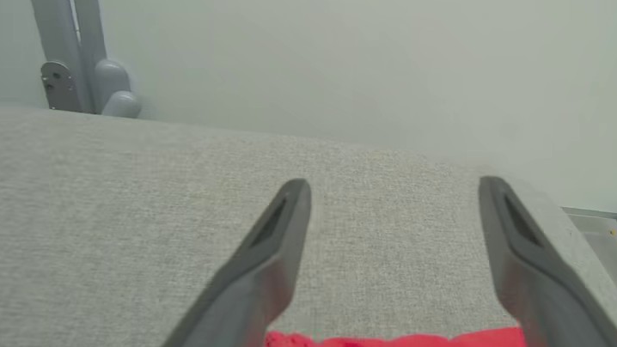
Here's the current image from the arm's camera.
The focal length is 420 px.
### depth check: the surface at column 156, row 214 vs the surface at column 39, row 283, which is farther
The surface at column 156, row 214 is further away.

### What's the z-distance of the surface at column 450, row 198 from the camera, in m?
Close to 0.315 m.

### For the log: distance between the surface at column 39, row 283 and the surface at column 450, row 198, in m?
They're about 0.253 m apart.

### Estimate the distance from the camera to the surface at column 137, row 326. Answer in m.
I'd estimate 0.204 m.

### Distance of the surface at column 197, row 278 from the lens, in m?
Roughly 0.227 m from the viewpoint.

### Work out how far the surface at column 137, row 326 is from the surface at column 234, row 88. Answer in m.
I get 0.472 m.

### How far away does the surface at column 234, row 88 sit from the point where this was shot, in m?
Looks like 0.634 m.

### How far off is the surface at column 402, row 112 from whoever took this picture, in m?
About 0.646 m from the camera.

